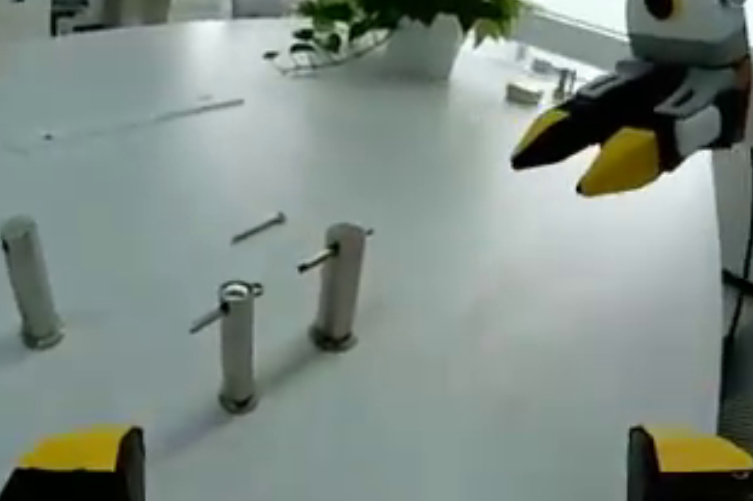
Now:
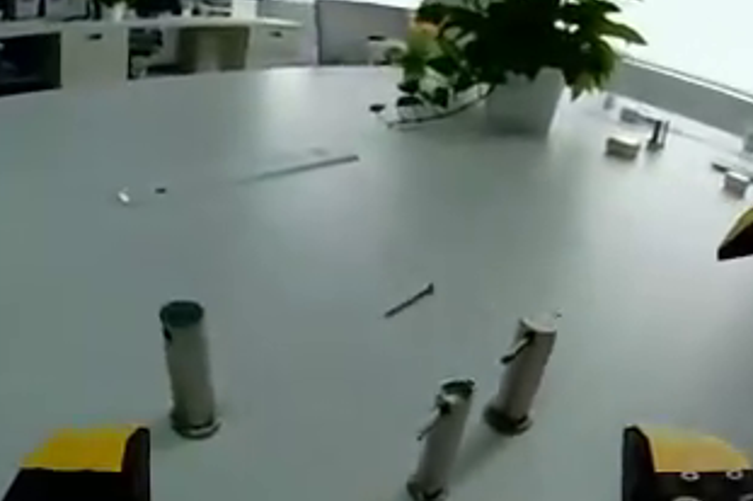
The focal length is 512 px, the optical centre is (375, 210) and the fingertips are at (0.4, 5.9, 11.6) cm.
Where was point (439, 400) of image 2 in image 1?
[221, 300]
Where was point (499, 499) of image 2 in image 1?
[317, 410]
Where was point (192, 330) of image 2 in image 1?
[27, 245]
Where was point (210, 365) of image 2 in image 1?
[47, 280]
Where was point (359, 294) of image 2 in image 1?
[213, 224]
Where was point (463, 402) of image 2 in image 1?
[245, 302]
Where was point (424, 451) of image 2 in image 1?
[223, 356]
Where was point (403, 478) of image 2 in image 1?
[216, 388]
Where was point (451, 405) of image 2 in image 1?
[231, 303]
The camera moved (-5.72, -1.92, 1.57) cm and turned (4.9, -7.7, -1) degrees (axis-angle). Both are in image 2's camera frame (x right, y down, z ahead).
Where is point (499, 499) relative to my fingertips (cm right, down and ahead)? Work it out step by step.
Same point in image 1: (317, 410)
Lens distortion: too large to triangulate
Depth: about 19.9 cm
Right of the camera: about 5.6 cm
Down from the camera: about 13.0 cm
Offset = (right, down, depth) - fingertips = (5.6, 13.0, 19.9) - (0.4, 5.9, 11.6) = (5.2, 7.1, 8.3) cm
Is that point where the fingertips would close? no
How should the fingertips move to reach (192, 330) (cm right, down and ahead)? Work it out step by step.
Same point in image 1: (27, 245)
Lens distortion: too large to triangulate
Depth: about 19.2 cm
Right of the camera: about -7.3 cm
Down from the camera: about 4.8 cm
Offset = (right, down, depth) - fingertips = (-7.3, 4.8, 19.2) - (0.4, 5.9, 11.6) = (-7.7, -1.1, 7.6) cm
Is that point where the fingertips would close? no
